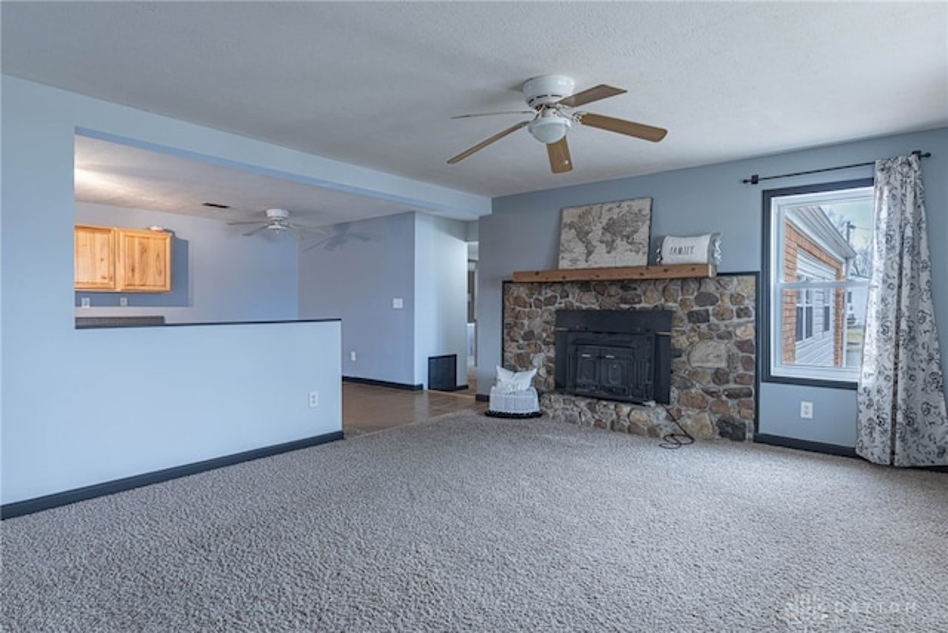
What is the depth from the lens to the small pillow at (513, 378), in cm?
533.2
